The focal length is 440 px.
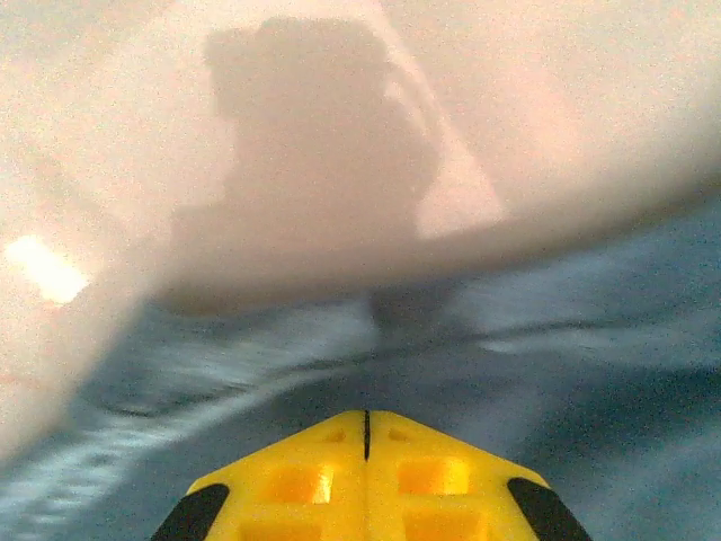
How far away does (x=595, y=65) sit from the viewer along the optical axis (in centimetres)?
8.3

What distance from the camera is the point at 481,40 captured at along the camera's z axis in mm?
79

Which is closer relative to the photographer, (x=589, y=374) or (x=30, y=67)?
(x=30, y=67)

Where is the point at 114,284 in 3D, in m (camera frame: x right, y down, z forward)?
(-0.048, 0.003, 0.086)

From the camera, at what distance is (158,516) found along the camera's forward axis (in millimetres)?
106

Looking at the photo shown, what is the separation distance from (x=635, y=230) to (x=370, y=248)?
0.059m

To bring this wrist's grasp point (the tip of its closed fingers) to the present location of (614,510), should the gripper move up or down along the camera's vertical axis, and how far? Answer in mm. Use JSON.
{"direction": "down", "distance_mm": 27}

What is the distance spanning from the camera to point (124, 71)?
7.4 cm

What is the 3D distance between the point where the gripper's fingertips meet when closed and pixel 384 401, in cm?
1.0

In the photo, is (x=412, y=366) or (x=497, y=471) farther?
(x=412, y=366)

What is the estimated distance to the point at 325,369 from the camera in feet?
0.319

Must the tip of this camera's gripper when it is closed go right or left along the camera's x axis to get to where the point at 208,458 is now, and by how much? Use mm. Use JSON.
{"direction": "left", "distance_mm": 37}

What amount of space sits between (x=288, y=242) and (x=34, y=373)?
6.0 cm

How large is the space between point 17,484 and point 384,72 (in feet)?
0.387

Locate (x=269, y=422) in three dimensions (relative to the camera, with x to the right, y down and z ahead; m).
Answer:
(-0.021, 0.035, 0.100)

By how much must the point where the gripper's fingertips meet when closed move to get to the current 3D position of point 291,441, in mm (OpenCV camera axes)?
(-14, -5, -17)

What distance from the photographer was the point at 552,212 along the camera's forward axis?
0.093 meters

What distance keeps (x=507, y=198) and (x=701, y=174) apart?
4.3 centimetres

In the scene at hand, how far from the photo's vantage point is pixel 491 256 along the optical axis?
9.4 centimetres

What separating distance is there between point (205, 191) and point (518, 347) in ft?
0.245

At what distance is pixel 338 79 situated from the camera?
3.08 inches

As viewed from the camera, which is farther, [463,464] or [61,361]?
[61,361]

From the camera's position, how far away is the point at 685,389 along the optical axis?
0.108m

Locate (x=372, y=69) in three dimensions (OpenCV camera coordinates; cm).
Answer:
(0.2, -3.6, 7.8)

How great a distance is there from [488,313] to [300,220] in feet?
0.150
